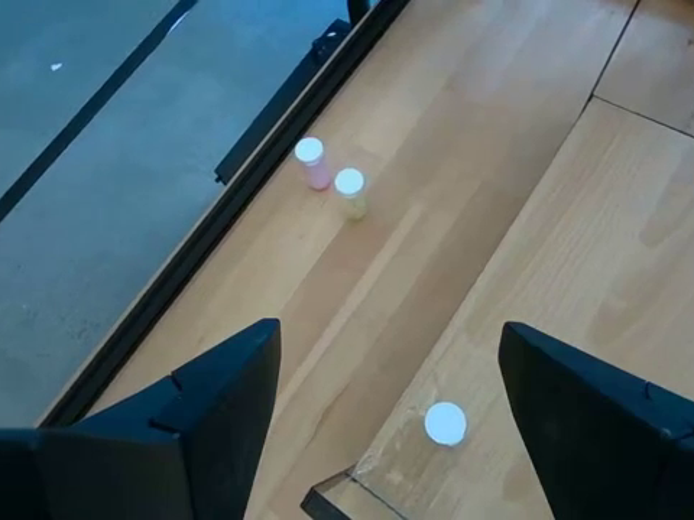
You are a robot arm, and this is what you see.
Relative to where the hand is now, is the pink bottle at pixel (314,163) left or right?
From what I can see, left.
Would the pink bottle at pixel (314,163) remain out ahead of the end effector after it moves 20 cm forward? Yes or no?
yes
